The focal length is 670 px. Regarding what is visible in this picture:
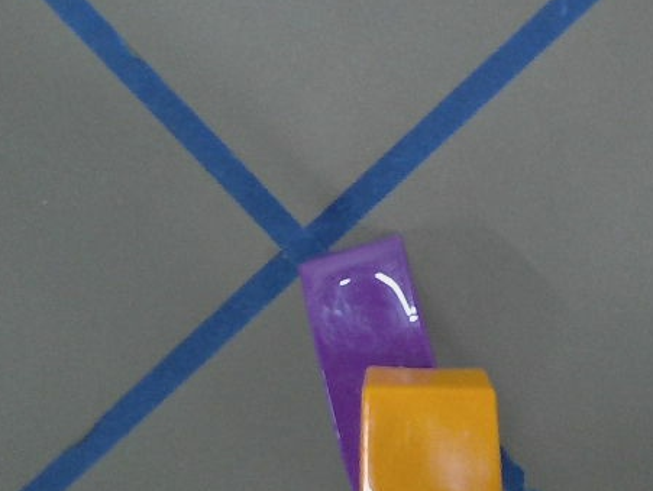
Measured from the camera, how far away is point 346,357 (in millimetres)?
184

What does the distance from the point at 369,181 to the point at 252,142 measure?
3.9cm

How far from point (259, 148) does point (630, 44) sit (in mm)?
117

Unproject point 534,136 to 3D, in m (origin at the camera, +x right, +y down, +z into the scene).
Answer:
(0.064, -0.033, 0.201)

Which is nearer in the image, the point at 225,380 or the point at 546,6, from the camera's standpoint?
the point at 546,6

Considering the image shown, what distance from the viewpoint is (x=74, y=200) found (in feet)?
0.720

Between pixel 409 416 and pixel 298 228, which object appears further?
pixel 298 228

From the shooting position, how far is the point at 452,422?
146mm

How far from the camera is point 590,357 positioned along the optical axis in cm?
20.5

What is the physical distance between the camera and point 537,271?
20.4cm

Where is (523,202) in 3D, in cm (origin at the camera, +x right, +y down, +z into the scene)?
(6.1, -1.3, 20.3)

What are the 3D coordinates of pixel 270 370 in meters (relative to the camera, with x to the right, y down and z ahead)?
(-0.018, 0.040, 0.217)

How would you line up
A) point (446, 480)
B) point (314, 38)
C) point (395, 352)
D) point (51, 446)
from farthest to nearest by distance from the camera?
point (51, 446) > point (314, 38) > point (395, 352) > point (446, 480)

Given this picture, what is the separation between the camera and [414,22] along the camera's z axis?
202 millimetres

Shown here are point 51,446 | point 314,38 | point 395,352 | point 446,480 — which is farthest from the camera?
point 51,446

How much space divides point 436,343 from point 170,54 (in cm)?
12.4

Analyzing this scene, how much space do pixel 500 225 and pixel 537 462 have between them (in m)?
0.075

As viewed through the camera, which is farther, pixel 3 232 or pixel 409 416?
pixel 3 232

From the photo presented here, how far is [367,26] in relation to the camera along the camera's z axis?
204mm

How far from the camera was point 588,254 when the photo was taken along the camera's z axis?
0.662 ft

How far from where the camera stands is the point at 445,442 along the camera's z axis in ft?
0.477

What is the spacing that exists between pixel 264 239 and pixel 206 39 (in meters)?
0.065

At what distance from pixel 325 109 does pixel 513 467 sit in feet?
0.415
